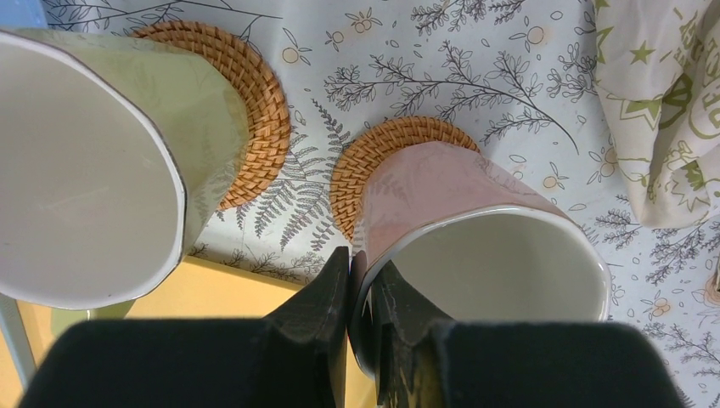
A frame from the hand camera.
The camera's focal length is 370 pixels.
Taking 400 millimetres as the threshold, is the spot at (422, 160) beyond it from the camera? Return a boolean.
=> False
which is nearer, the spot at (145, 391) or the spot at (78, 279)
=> The spot at (145, 391)
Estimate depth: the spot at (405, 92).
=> 210 millimetres
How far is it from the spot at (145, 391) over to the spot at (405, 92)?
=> 202 millimetres
